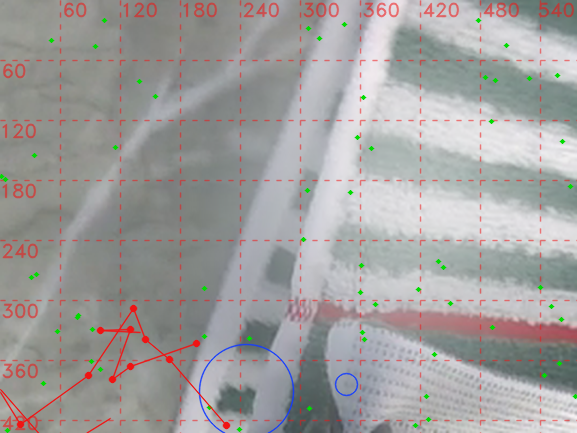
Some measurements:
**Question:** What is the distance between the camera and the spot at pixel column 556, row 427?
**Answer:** 0.173 m

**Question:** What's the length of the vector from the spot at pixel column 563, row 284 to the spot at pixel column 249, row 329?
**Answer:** 0.071 m

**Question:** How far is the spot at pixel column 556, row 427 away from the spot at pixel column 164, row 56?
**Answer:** 0.109 m

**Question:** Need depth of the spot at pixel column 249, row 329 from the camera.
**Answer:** 0.169 m

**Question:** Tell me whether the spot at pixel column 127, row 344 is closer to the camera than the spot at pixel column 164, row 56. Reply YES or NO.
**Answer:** NO

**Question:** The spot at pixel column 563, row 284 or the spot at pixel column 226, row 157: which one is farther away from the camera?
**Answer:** the spot at pixel column 563, row 284

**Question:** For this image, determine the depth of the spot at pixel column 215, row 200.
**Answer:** 0.156 m

